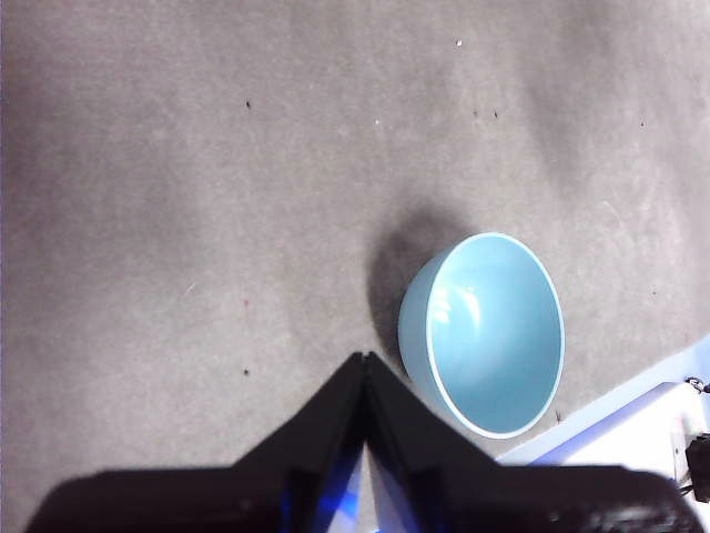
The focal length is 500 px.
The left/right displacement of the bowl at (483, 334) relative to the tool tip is 83 millimetres right.
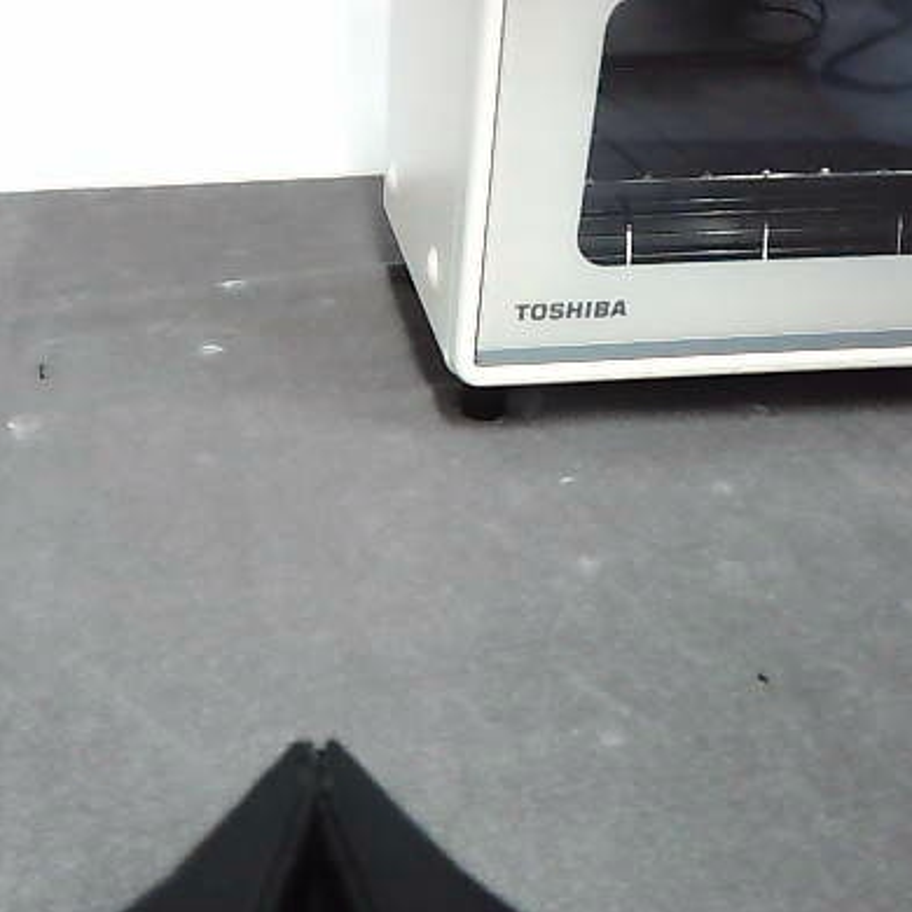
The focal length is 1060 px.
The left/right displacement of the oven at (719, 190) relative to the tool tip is 137 millimetres right.
